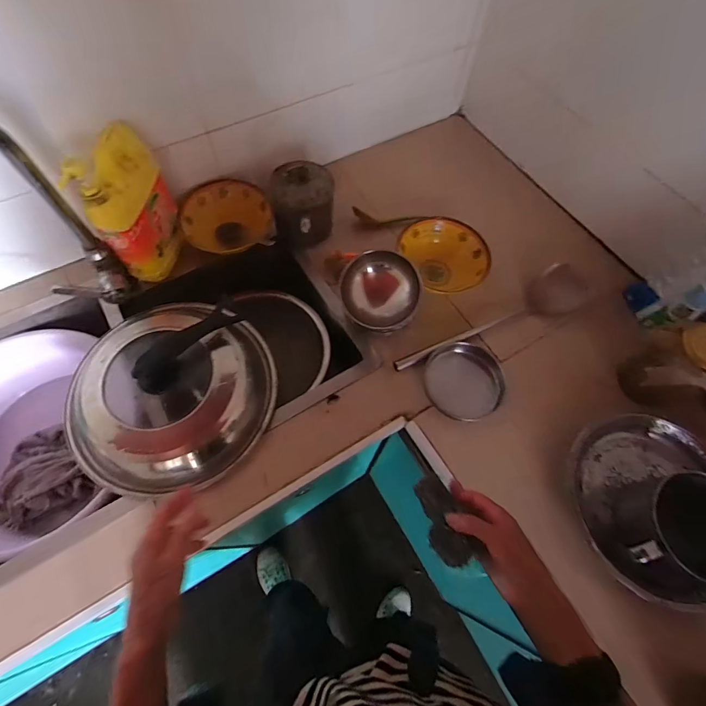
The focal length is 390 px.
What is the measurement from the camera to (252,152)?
813 millimetres

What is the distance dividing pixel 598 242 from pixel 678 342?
1.090 feet

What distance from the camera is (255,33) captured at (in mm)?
709

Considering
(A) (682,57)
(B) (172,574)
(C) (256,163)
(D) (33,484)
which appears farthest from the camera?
(C) (256,163)

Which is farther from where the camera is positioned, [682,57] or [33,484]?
[33,484]

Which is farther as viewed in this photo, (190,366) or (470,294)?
(470,294)

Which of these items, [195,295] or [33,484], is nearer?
[33,484]

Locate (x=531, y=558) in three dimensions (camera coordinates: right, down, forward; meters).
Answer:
(0.186, 0.215, 0.406)

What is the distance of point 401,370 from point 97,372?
47.5cm

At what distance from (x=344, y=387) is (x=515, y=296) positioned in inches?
15.99

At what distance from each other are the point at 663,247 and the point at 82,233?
94.5cm

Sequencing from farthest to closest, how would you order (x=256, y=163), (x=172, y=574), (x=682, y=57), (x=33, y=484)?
(x=256, y=163) > (x=33, y=484) > (x=682, y=57) > (x=172, y=574)

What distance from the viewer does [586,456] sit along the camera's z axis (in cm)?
60.9

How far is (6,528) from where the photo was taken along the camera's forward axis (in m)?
0.649

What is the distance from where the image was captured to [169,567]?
368 mm

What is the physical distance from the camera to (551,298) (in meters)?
0.726

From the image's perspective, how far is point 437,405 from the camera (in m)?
0.649

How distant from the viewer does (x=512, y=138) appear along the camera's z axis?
930 mm

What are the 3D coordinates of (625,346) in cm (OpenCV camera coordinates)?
(45.5, -1.1, 65.0)

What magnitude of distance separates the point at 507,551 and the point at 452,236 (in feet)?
1.806

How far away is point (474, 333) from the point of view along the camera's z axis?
683 mm

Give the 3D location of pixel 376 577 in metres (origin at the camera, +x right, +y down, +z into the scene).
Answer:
(0.069, 0.672, 1.164)

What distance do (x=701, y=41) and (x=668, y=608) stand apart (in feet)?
2.556
